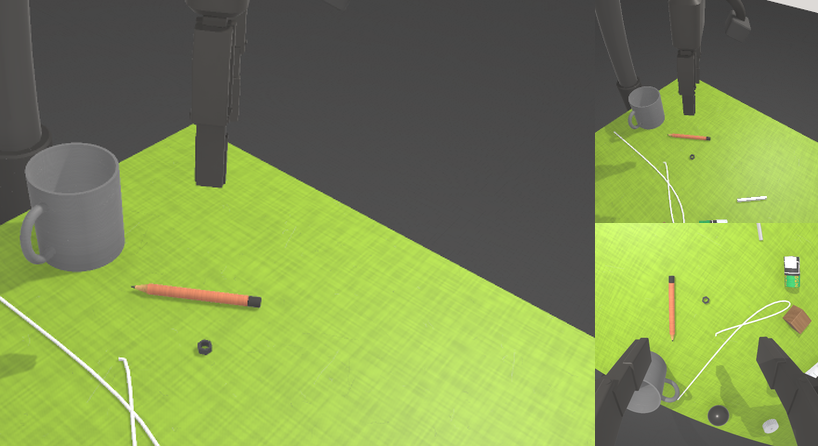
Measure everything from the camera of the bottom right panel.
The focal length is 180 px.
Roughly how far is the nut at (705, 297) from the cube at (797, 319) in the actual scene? 7.6 inches
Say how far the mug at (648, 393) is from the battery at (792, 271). 15.6 inches
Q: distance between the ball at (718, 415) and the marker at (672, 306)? 11.0 inches
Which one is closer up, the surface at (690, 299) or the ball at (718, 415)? the surface at (690, 299)
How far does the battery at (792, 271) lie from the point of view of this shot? 12.2 inches
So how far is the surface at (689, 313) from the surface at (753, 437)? 18.7 inches
